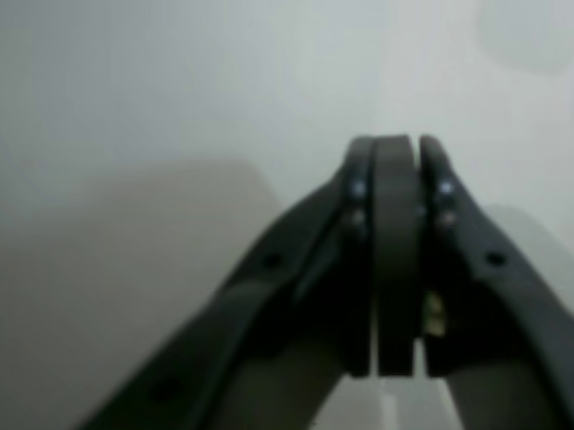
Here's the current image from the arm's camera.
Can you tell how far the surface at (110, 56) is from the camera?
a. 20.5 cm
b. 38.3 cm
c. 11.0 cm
a. 20.5 cm
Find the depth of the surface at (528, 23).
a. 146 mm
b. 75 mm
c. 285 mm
a. 146 mm
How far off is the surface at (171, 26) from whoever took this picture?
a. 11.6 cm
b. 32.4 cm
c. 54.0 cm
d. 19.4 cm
d. 19.4 cm
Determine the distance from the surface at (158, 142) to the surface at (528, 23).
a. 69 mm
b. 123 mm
b. 123 mm
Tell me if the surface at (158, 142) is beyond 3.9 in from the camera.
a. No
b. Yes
b. Yes
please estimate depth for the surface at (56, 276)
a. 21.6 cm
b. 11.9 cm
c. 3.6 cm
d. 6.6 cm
a. 21.6 cm
